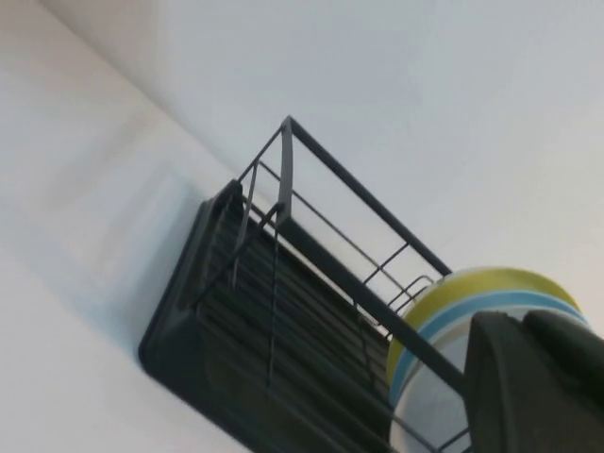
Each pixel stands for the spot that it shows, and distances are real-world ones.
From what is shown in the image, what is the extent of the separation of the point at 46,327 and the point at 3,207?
4.30 inches

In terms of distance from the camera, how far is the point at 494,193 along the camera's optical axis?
78.9cm

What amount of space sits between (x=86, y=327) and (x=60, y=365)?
0.041 m

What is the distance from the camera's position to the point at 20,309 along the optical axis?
1.148 feet

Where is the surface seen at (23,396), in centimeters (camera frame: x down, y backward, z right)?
(8.7, -30.7, -14.9)

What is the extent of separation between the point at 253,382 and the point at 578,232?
593 millimetres

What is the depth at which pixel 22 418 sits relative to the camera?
297 millimetres

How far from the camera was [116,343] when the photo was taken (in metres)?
0.386

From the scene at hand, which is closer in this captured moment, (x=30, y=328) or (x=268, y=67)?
(x=30, y=328)

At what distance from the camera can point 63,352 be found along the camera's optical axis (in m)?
0.349

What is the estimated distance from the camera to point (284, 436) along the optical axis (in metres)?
0.411

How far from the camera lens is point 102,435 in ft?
1.064

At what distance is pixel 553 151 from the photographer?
2.501ft

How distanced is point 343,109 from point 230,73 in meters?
0.154

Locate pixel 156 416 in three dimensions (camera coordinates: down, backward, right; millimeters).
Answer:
(116, -363, -93)

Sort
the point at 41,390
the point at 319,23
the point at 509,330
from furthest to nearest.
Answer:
the point at 319,23
the point at 41,390
the point at 509,330

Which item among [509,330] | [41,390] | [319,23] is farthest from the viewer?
[319,23]

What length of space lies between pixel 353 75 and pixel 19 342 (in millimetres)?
533

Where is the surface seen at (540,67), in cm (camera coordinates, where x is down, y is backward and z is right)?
(-20.5, -72.0, 29.3)

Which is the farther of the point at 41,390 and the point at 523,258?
the point at 523,258

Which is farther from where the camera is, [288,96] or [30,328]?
[288,96]

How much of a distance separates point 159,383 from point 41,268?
111 mm

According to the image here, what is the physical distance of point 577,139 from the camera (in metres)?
0.754
